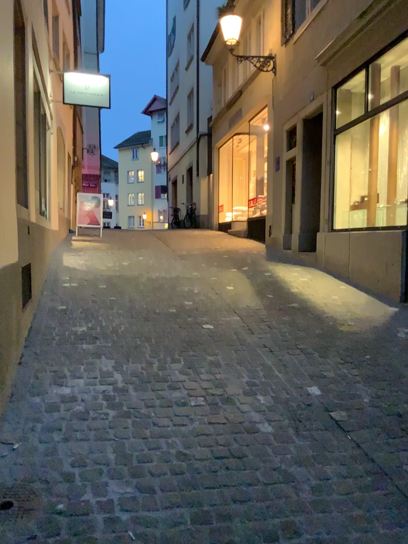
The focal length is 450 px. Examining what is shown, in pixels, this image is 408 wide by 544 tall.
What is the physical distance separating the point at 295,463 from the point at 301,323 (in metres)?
2.32

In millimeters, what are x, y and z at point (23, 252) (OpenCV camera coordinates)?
(-1405, -103, 3516)

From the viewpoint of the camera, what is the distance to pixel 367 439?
96.3 inches

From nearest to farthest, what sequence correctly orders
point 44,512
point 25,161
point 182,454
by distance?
point 44,512 → point 182,454 → point 25,161

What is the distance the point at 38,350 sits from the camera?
3.37 metres

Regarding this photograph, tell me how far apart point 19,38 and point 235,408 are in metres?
2.63

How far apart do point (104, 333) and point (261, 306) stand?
1.86 metres

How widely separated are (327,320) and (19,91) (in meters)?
3.34

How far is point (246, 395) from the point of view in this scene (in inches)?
113

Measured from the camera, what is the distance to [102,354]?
11.1 ft

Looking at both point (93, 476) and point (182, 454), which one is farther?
point (182, 454)

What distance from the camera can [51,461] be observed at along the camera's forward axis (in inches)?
81.6

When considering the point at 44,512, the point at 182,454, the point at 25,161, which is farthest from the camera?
the point at 25,161

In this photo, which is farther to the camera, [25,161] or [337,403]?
[25,161]

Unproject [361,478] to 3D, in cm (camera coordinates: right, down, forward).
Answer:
(75, 100, 212)

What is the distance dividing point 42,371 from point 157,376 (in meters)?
0.77

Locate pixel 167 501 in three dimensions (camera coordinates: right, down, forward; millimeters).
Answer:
(-146, 972, 1857)

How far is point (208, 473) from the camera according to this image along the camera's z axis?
205 centimetres

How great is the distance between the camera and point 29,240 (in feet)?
11.8

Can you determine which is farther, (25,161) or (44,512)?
(25,161)

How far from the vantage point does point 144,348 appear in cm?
355

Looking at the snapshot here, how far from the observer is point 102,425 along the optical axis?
241 centimetres

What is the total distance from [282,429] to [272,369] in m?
0.82
